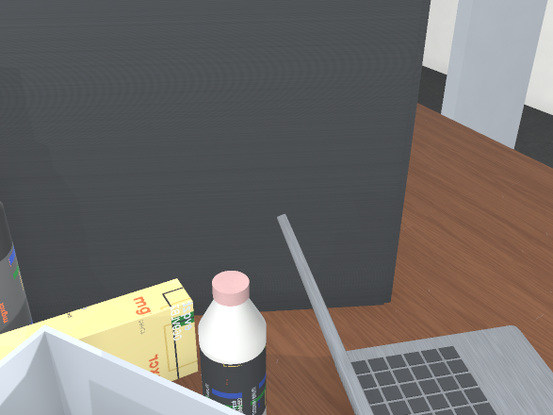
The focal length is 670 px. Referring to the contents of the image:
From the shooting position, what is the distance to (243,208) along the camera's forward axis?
2.190 feet

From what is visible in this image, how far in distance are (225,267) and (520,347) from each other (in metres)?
0.315

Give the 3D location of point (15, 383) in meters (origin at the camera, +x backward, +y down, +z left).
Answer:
(-0.524, 0.139, 0.207)

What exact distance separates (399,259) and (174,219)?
306mm

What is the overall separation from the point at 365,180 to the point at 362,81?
105mm

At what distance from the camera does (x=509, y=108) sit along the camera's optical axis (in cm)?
150.0

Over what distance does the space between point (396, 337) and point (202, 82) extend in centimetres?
33.7

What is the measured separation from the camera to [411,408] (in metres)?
0.612

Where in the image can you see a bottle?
[234, 347]

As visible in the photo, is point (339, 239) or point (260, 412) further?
point (339, 239)

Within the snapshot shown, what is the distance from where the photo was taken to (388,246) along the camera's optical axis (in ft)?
2.331

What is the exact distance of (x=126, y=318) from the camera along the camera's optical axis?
23.35 inches

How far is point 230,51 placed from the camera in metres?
0.580

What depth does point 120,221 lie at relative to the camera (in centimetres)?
66.1

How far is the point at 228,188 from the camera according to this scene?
65.3cm

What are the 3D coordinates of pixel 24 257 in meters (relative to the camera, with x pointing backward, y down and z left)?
(-0.673, 0.051, 0.255)
